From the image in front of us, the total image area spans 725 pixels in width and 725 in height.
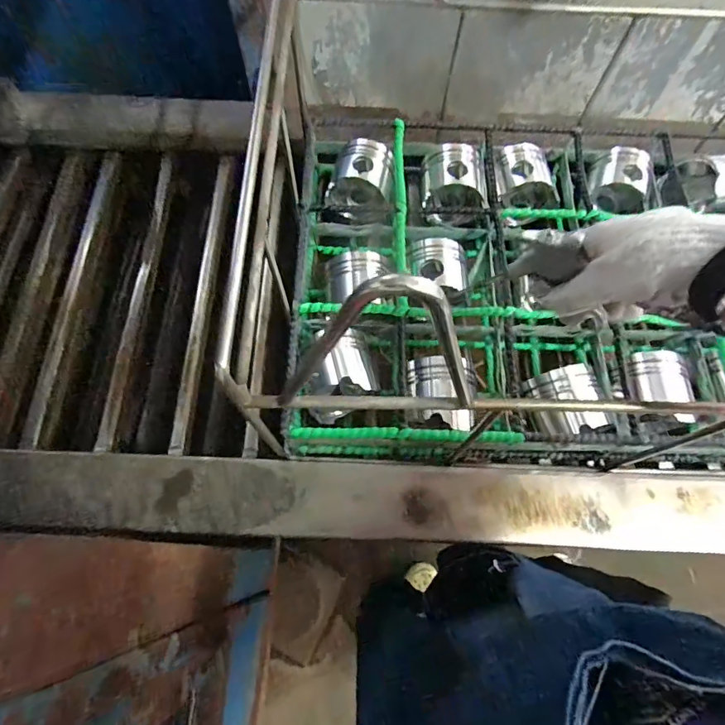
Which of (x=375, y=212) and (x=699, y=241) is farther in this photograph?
(x=375, y=212)

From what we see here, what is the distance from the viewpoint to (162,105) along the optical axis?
76.2 centimetres

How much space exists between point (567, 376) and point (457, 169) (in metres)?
0.328

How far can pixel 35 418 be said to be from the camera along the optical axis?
2.039 feet

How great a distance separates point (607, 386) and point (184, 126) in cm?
75.6

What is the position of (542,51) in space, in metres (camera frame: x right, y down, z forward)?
(0.455, -0.785, 1.186)

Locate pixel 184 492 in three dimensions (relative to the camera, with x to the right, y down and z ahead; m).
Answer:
(-0.210, 0.152, 0.552)

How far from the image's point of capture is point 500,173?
68.1 cm

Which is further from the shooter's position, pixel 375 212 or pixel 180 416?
pixel 375 212

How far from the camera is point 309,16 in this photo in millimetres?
1162

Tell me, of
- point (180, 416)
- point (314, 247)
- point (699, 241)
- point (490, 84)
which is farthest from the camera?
point (490, 84)

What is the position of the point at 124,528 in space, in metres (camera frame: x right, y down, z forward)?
(-0.267, 0.187, 0.527)

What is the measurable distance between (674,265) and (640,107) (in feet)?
4.267

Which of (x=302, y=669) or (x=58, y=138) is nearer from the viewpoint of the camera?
(x=58, y=138)

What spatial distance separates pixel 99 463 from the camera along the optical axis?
21.74 inches

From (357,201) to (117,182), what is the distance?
15.52 inches

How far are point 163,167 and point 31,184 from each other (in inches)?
8.25

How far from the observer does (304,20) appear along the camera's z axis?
1169 millimetres

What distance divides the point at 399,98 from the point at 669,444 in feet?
3.989

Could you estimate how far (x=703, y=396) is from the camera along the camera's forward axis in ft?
1.964

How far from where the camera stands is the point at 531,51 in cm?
119.0

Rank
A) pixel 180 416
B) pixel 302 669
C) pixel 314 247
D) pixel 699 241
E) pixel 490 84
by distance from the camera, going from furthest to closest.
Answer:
pixel 490 84 > pixel 302 669 > pixel 314 247 > pixel 180 416 > pixel 699 241

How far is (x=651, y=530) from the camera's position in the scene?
21.08 inches
